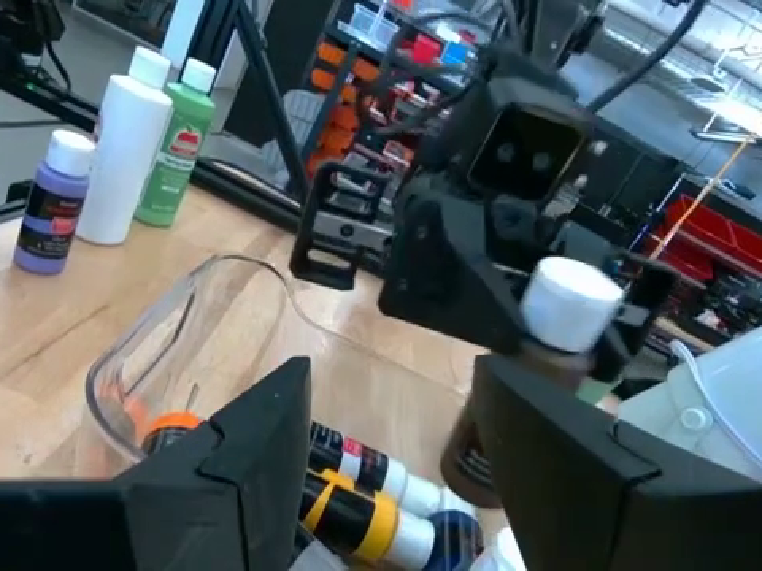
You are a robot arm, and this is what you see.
the small purple bottle at [54, 202] left-right offset: left by 204 mm
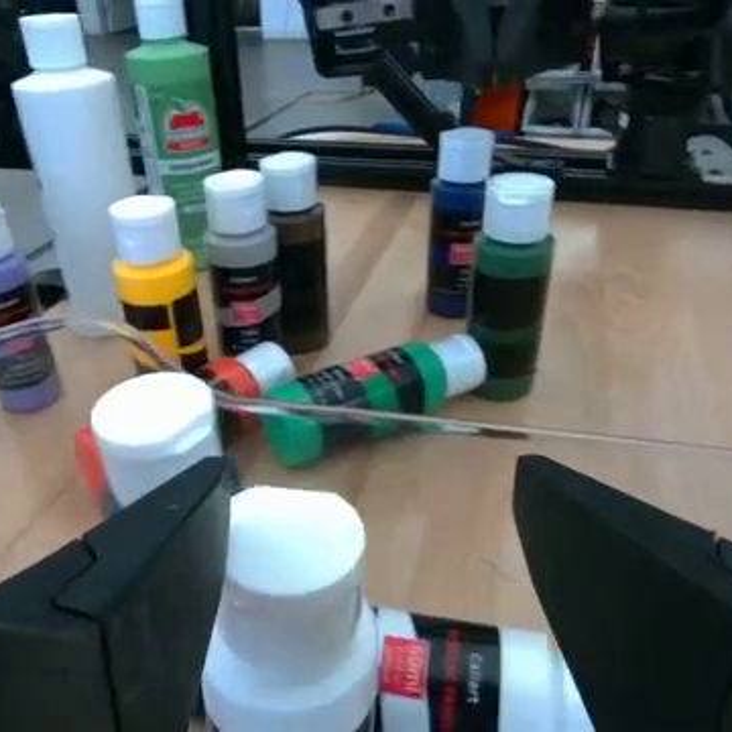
the standing bottles at [242, 257] left-right offset: left by 40 mm
